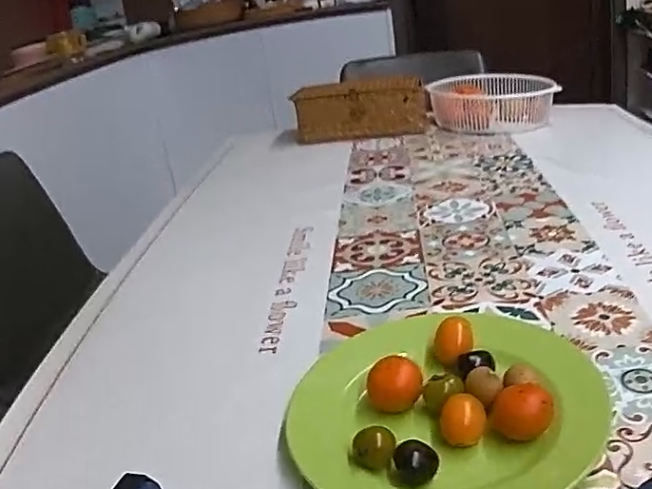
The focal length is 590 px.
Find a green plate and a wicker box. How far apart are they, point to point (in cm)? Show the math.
Green plate: pixel (325, 479), depth ~ 34.4 cm
Wicker box: pixel (358, 109), depth ~ 107.5 cm
Difference in the image plane ~ 49.5 cm
Depth difference = 107.5 - 34.4 = 73.1 cm
Distance = sqrt(difference in the image plane**2 + depth difference**2) = sqrt(49.5**2 + 73.1**2) = 88.3 cm
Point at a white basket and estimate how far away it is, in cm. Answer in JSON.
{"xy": [491, 103], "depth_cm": 100.8}
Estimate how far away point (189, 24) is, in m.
1.905
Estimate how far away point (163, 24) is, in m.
1.993
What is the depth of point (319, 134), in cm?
110.1
